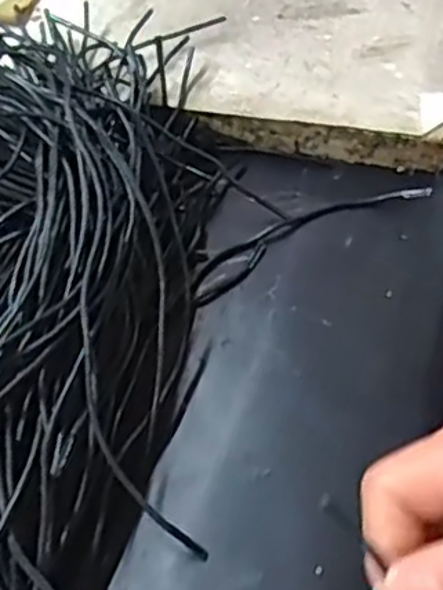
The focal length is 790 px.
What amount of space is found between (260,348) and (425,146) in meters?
0.138

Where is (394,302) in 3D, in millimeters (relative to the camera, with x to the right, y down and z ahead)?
(78, 3, 356)

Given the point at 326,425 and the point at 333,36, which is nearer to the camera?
the point at 326,425

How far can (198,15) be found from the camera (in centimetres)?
46.1

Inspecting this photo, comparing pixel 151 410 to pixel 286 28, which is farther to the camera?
pixel 286 28

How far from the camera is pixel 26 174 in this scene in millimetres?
349

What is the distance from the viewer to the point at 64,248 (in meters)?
0.319

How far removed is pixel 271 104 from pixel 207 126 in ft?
0.123

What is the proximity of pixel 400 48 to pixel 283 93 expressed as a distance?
3.00 inches

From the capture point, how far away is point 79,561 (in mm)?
300

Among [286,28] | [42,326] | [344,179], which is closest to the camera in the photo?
[42,326]

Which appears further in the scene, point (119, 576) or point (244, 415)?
point (244, 415)

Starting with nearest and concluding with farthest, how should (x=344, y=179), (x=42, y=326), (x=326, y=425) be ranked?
1. (x=42, y=326)
2. (x=326, y=425)
3. (x=344, y=179)

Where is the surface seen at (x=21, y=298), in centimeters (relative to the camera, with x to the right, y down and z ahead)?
(-7.6, 0.1, 30.5)

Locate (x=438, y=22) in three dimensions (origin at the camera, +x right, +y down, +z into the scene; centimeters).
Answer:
(12.7, -16.0, 44.1)

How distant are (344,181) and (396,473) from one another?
0.666ft

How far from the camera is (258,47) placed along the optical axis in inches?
17.21

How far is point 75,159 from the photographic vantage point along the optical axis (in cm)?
33.5

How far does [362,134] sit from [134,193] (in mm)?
130

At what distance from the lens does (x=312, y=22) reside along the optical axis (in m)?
0.451

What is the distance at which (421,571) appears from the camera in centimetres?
21.6

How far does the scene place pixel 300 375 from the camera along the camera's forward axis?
339mm
